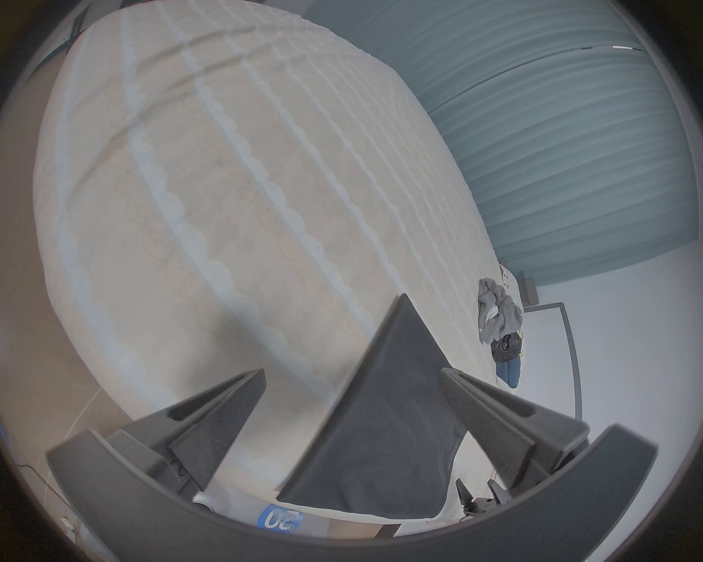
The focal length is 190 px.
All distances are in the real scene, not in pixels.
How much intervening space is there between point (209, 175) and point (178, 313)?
10.2 centimetres

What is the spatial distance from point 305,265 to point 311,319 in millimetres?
45

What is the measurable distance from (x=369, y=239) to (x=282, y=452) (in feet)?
0.722

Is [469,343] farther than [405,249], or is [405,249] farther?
[469,343]

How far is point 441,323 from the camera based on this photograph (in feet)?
0.996

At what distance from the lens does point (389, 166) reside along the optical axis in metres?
0.296

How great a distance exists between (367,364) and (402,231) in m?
0.193

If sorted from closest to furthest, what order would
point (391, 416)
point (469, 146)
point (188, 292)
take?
point (188, 292) → point (391, 416) → point (469, 146)

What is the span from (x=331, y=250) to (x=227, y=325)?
0.108 metres

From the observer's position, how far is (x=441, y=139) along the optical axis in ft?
2.803

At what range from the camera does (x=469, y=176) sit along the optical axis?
3.904ft

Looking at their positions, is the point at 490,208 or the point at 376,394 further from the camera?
the point at 490,208

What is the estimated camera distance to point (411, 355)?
0.685 ft

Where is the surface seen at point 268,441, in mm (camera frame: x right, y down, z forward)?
(-58, 114, 104)

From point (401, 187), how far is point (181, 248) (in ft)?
1.045

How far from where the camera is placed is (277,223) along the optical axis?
146 mm

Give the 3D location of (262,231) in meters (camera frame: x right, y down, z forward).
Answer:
(-0.067, -0.038, 0.136)

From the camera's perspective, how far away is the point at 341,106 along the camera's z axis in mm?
245

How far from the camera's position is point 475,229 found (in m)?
0.734

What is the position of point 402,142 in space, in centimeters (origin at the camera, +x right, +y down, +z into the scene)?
(12.2, -32.3, 37.4)

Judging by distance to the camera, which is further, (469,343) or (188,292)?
(469,343)

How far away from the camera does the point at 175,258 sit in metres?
0.093

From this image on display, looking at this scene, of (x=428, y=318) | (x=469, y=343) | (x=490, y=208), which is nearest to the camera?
(x=428, y=318)
